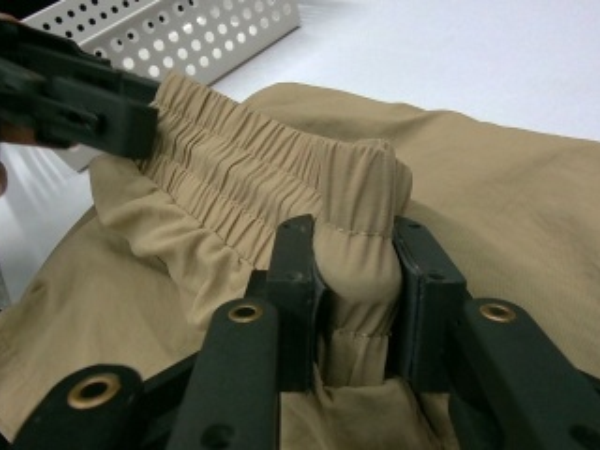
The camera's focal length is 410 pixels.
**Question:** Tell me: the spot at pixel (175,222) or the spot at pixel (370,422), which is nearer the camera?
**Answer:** The spot at pixel (370,422).

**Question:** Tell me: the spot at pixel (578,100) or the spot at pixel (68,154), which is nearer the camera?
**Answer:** The spot at pixel (578,100).

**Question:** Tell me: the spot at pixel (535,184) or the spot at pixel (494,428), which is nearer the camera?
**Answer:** The spot at pixel (494,428).

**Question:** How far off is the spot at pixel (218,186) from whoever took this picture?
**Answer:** About 165 millimeters.

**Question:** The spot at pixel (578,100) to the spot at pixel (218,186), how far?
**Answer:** About 208 millimeters.

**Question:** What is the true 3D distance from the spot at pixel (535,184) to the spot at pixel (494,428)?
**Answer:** About 131 millimeters.

